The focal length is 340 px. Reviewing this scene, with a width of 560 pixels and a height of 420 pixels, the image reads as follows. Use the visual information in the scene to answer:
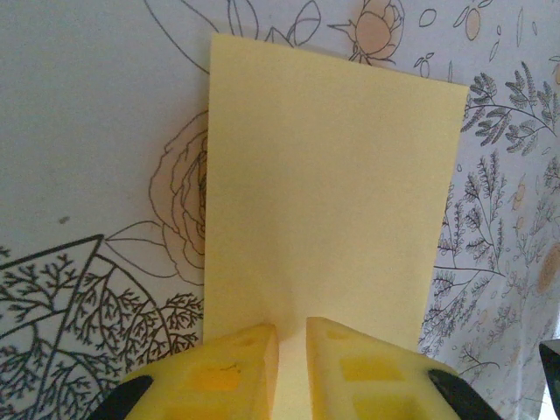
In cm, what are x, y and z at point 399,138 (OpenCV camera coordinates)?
(3.5, -2.2, 10.2)

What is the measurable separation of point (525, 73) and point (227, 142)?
0.14 m

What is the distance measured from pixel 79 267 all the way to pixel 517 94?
17.0cm

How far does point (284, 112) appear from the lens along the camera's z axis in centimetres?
7.6

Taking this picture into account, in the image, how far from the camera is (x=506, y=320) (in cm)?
21.3

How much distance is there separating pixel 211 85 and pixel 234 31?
11 mm

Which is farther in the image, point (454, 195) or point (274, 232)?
point (454, 195)

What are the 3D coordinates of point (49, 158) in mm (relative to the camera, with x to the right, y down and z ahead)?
(-37, -8, 54)

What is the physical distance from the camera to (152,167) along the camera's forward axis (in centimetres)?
6.3

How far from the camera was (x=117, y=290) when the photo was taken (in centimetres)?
6.5

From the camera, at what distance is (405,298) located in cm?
12.8

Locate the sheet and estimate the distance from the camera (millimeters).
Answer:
(323, 192), 89 millimeters

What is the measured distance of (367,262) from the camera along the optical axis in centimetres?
10.8

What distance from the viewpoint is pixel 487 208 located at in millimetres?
154

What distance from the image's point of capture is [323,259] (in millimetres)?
96

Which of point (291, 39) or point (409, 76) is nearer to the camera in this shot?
point (291, 39)

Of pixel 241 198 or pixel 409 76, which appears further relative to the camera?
pixel 409 76

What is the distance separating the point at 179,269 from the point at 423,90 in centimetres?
8.7
